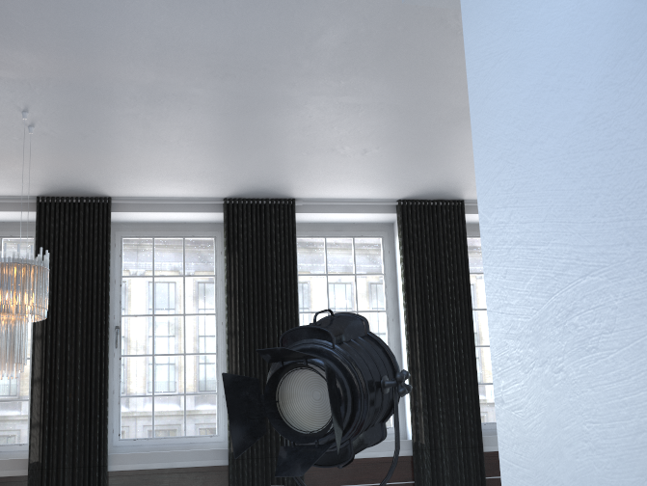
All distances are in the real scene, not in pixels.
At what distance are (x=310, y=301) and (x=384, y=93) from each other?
2.88 m

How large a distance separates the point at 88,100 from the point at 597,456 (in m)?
3.98

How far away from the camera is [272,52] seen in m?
4.68

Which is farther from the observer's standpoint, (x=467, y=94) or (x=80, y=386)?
(x=80, y=386)

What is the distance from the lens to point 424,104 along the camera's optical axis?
5484 millimetres

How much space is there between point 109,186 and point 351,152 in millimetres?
2017

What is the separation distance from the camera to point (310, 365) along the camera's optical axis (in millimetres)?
2206

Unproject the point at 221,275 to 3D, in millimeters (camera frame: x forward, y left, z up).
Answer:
(7605, 907, -287)

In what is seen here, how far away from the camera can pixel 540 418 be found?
2434 millimetres

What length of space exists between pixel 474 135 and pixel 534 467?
1106mm

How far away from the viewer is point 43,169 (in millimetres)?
6421

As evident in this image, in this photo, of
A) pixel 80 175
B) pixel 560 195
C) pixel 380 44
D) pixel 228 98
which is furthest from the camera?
pixel 80 175

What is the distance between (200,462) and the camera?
271 inches

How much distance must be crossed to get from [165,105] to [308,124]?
974 mm

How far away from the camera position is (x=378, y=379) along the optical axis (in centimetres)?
221

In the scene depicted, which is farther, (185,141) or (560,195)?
(185,141)

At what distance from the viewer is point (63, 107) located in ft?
17.4

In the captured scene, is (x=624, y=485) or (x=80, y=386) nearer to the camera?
(x=624, y=485)

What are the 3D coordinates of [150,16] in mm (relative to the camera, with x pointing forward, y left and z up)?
(4243, 851, 1115)

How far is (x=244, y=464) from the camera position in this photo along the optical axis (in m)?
6.88

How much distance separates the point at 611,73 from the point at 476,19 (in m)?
0.85

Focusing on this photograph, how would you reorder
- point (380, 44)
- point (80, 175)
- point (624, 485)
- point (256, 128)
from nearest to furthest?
point (624, 485)
point (380, 44)
point (256, 128)
point (80, 175)

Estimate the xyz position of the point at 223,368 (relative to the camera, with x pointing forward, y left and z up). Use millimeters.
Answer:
(7421, 869, -1092)
